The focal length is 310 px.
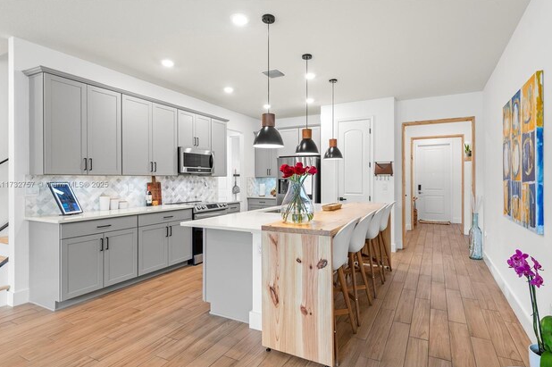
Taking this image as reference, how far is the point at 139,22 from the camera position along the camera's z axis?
2.82m

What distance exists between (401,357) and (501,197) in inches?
91.3

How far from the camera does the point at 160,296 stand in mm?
3329

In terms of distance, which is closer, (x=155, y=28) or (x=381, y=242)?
(x=155, y=28)

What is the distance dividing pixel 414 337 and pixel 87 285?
316cm

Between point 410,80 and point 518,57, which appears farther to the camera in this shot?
point 410,80

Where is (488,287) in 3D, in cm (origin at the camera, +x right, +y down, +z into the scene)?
(245, 120, 350)

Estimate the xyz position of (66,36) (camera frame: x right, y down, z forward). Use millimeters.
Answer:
(-2094, -1474, 3091)

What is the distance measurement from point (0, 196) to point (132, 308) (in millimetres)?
2426

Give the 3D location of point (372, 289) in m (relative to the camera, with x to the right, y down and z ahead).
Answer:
(1.08, 1.20, 3.43)

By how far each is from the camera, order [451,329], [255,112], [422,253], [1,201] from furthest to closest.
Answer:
[255,112] > [422,253] > [1,201] > [451,329]

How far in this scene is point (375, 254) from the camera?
374cm

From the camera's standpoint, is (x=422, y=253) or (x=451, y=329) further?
(x=422, y=253)

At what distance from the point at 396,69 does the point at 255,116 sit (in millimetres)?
3587

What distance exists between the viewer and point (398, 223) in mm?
5509

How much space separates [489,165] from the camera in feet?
13.6

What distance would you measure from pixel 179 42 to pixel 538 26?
313 cm

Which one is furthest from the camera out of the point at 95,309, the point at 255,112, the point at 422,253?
the point at 255,112

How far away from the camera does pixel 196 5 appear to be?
2.55 metres

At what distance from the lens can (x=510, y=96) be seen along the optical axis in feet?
10.0

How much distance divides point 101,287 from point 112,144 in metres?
1.68

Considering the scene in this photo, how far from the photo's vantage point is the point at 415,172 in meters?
9.12

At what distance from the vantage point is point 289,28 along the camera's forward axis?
288 cm
